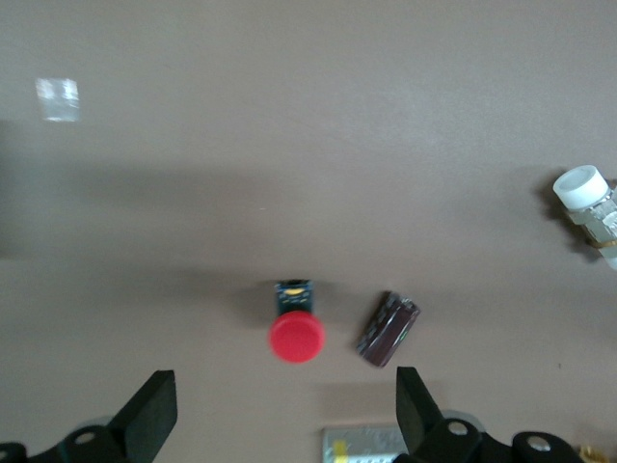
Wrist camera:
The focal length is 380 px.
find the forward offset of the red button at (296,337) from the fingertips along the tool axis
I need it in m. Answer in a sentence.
In the gripper's forward direction, the gap from the tips to the red button at (296,337) measures 0.089 m.

